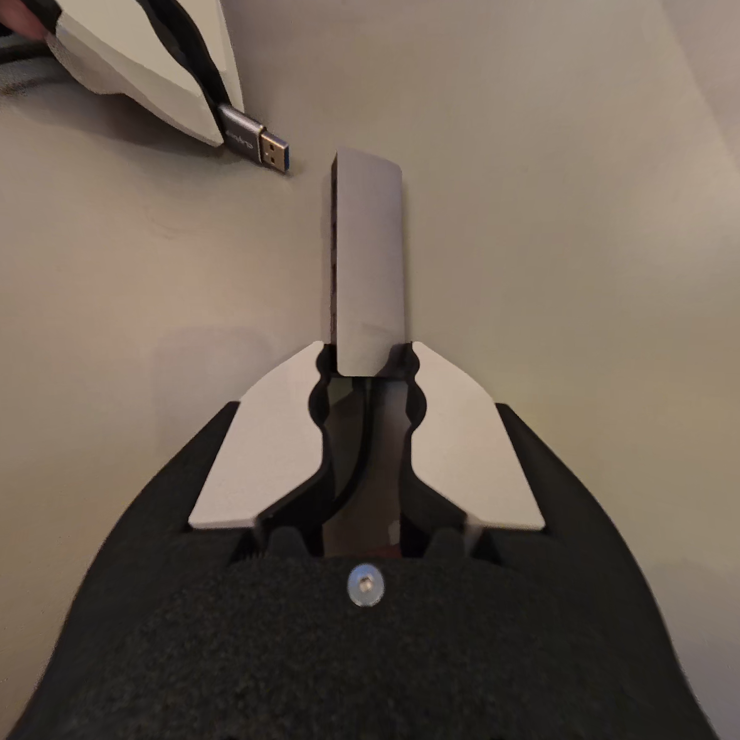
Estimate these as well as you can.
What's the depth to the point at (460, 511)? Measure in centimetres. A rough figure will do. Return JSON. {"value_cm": 6}
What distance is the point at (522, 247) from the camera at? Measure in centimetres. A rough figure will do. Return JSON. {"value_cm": 15}
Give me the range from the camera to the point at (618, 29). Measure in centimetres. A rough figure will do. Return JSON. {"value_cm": 17}
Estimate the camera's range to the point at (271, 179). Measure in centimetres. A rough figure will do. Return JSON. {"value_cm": 15}
